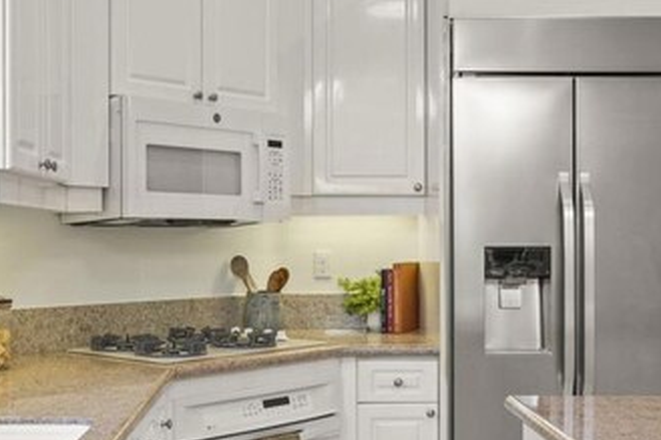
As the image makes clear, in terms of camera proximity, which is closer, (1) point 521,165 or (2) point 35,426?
(2) point 35,426

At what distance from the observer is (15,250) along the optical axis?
11.0 ft

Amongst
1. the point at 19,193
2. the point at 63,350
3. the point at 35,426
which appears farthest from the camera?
the point at 63,350

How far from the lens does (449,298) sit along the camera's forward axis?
348 centimetres

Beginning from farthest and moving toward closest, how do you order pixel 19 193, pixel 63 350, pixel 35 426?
pixel 63 350, pixel 19 193, pixel 35 426

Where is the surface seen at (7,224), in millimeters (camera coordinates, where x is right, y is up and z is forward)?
(-1084, -14, 3308)

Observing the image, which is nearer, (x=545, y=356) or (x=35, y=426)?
(x=35, y=426)

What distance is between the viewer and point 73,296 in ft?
11.6

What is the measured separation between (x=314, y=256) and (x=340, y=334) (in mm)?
377

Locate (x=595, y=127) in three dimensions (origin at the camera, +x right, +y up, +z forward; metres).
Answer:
(0.92, 0.32, 3.48)

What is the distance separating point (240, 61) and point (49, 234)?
0.91m

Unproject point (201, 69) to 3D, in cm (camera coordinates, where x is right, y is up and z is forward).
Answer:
(-45, 52, 346)

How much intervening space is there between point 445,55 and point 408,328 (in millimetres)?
1118

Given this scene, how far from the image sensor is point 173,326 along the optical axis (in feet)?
12.5

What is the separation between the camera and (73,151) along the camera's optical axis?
3075mm

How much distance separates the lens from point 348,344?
359 cm

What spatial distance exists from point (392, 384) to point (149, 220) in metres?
1.04

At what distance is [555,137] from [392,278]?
0.89 meters

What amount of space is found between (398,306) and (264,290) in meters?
0.54

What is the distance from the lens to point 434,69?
3.76 meters

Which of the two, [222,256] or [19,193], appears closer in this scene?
[19,193]

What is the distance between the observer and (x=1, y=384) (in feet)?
8.61

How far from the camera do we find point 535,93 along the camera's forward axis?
137 inches
